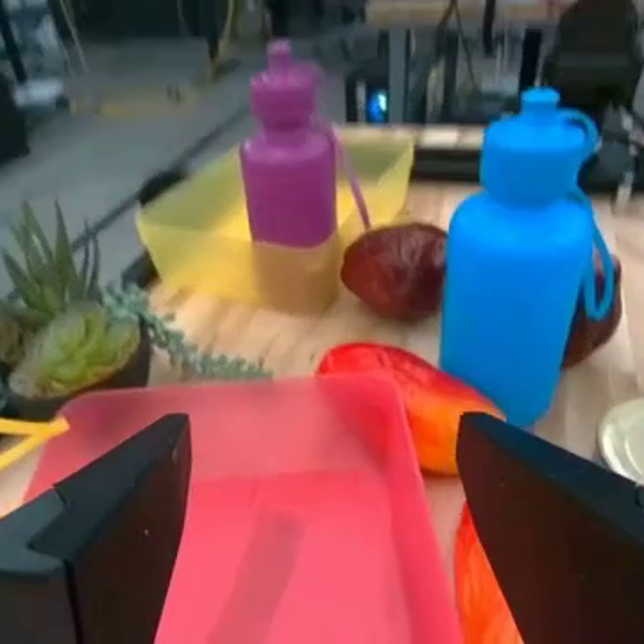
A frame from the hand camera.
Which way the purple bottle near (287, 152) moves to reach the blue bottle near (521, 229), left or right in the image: right.
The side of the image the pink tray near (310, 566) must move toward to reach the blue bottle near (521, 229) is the right.
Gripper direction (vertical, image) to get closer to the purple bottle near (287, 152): up.
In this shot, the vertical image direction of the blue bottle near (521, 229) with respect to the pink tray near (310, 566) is up.
